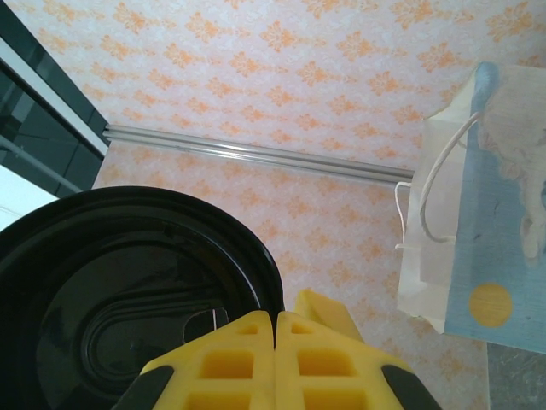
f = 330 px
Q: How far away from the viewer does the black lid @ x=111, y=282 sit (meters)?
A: About 0.112 m.
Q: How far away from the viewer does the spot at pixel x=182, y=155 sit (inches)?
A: Depth: 34.5 in.
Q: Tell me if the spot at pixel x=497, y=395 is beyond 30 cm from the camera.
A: Yes
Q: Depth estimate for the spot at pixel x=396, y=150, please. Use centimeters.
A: 75.2 cm from the camera.
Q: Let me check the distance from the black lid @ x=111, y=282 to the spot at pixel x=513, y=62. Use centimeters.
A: ~58.9 cm
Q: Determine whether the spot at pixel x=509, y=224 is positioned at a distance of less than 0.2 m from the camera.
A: No
